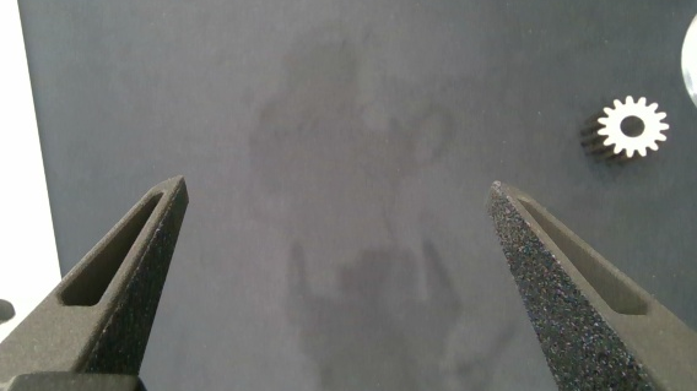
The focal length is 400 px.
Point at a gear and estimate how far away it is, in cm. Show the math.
Pixel: (630, 109)
Edge pixels: (610, 146), (656, 106)
Apparent size = √((656 − 610)² + (146 − 106)²) = 61 px
Physical size ≈ 4.0 cm
Distance = focal length × physical size / apparent size = 400 × 4.0 / 61 = 26.2 cm
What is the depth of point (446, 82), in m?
0.316
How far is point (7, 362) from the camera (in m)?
0.065
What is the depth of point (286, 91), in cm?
33.7
